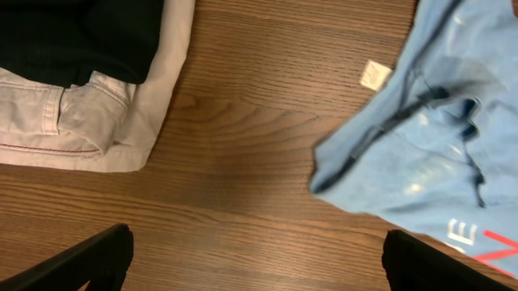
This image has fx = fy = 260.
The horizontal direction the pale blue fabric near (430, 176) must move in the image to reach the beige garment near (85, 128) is left.
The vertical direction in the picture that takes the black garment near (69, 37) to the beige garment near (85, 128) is down.
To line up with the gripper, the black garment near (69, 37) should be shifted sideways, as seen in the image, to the right.
